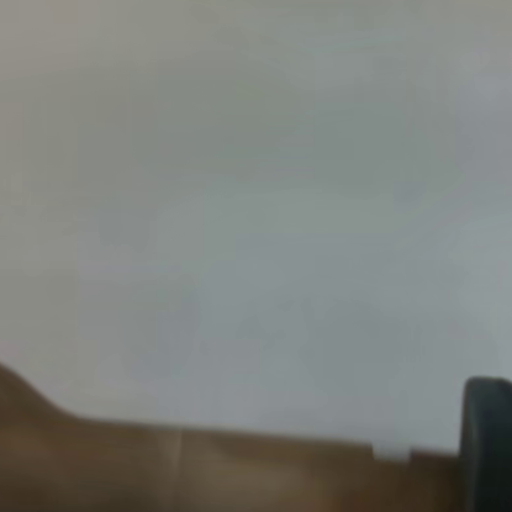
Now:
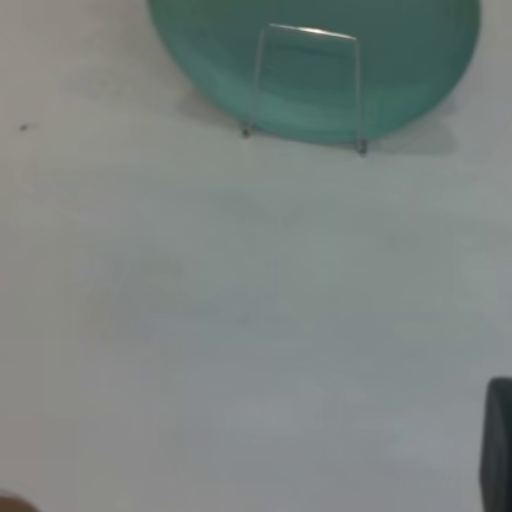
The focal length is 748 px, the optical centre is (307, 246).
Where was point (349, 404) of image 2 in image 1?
[342, 255]
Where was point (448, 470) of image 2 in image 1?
[446, 320]
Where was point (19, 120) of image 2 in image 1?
out of view
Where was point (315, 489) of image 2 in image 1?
[308, 344]
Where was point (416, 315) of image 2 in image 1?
[414, 155]
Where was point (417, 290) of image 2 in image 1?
[416, 126]
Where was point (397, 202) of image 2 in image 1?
[394, 22]
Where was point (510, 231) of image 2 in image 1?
out of view
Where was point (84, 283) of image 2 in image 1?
[45, 130]
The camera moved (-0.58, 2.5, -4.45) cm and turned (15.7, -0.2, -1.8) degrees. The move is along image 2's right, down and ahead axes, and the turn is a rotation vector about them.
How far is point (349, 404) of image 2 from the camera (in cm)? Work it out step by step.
Same point in image 1: (342, 255)
Lens distortion: small
With the camera's turn undone = (342, 255) rotated by (-15.7, 0.2, 1.8) degrees = (343, 467)
Disparity in y = 467 − 404 = 63 px
Pixels from centre = 467 − 246 = 221 px
Depth = (focal length × move down − pixels from centre × move ahead) / disparity = (748 × 2.5 − 221 × (-4.45)) / 63 = (1870 − (-983.45)) / 63 = 2853.45 / 63 = 45.3 cm
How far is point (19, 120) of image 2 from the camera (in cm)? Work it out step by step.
Same point in image 1: out of view, so can't triangulate
Depth ≈ 53.5 cm
